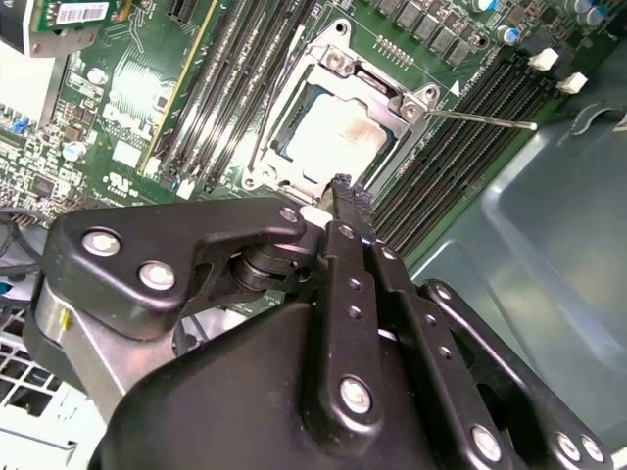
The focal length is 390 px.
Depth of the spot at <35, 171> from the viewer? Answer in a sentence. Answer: The camera is 22.1 centimeters from the spot at <35, 171>.
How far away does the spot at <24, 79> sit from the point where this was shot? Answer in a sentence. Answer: I'd say 18.7 centimeters.
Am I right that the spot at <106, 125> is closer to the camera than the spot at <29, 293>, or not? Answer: yes
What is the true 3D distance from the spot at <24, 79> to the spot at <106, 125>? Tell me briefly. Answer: ~4.0 centimeters
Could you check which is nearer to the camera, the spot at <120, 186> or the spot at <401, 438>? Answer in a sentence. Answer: The spot at <401, 438> is closer.
